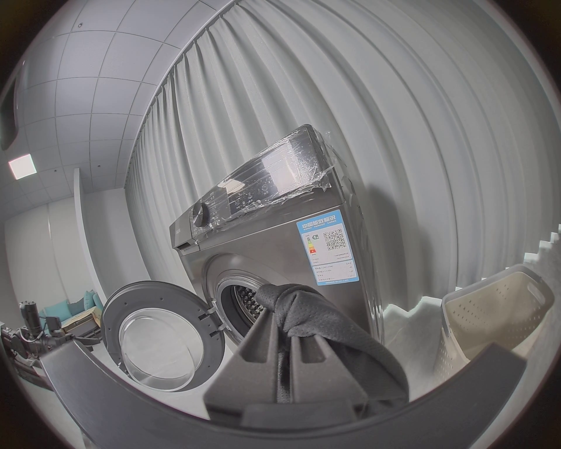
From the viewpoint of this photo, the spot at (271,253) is 10.6 in away.
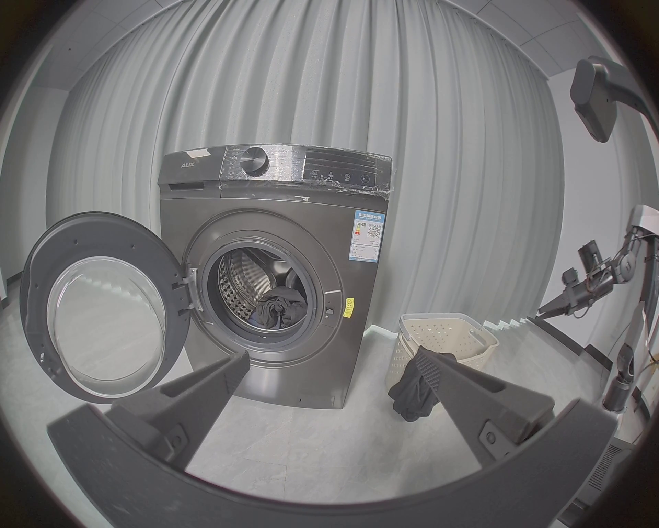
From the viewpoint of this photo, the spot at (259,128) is 30.6 in away.
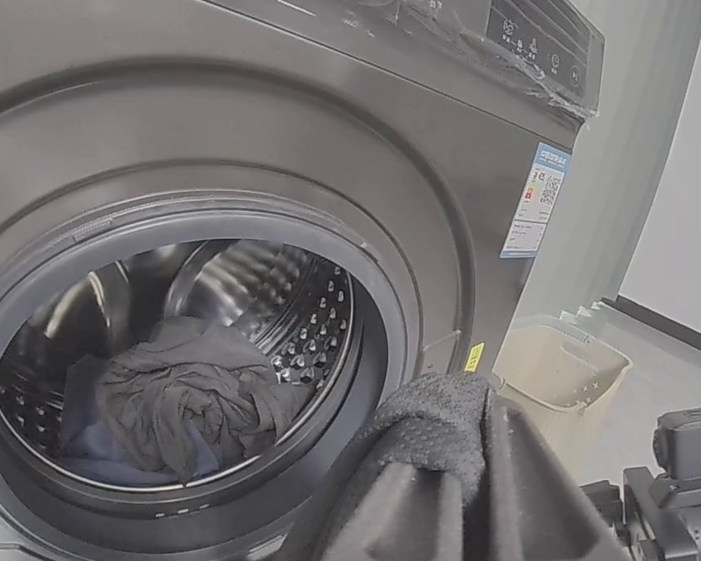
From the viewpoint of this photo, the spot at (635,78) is 54.5 in away.
